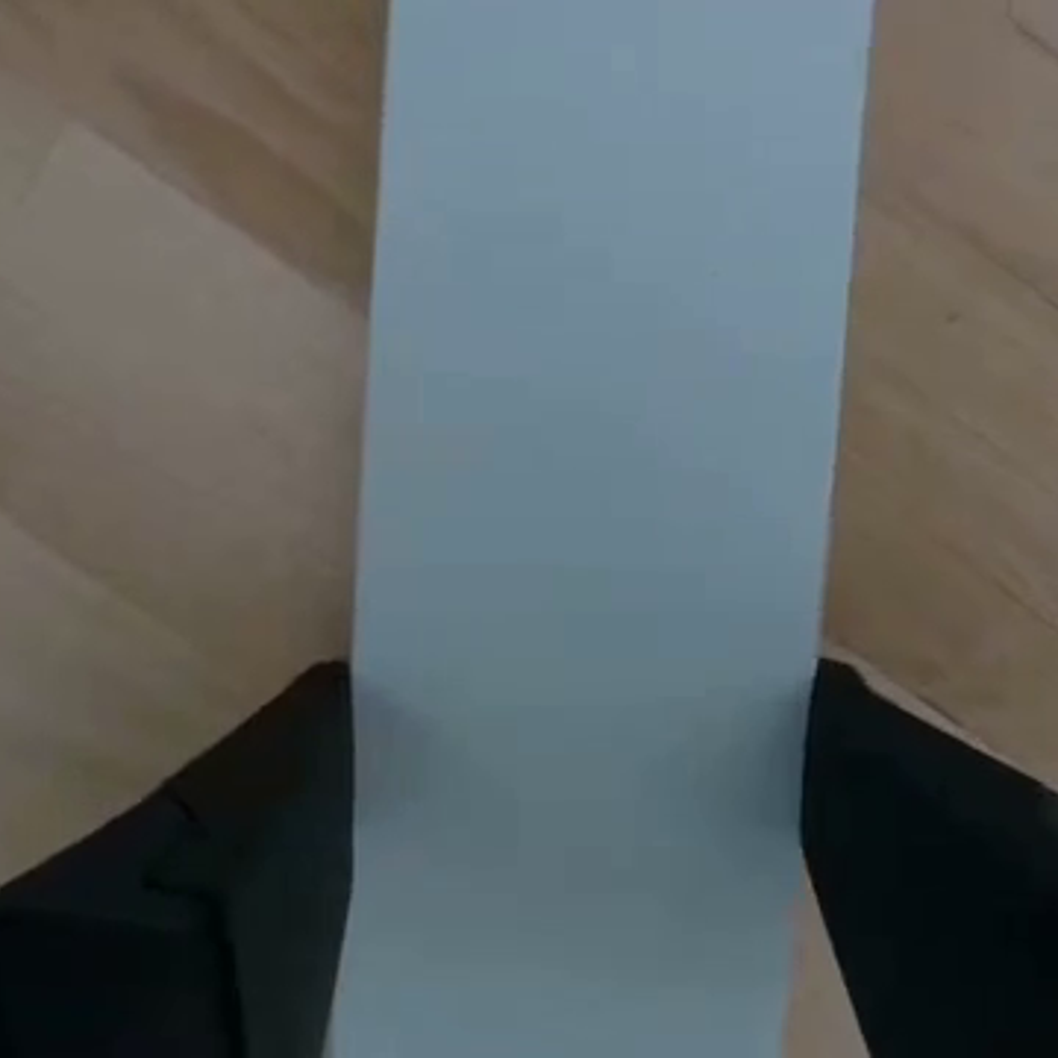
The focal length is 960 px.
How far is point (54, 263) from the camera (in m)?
0.113
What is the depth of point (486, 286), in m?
0.100
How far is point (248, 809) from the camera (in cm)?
6.9
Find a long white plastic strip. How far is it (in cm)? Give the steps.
Pixel: (624, 133)
Edge pixels: (363, 514), (824, 542)
Size in pixels = sqrt((824 - 363)**2 + (542 - 514)**2) = 462 px
True size ~ 4.8 cm
Distance from the camera = focal length * true size / size in pixels = 960 * 4.8 / 462 = 10.0 cm
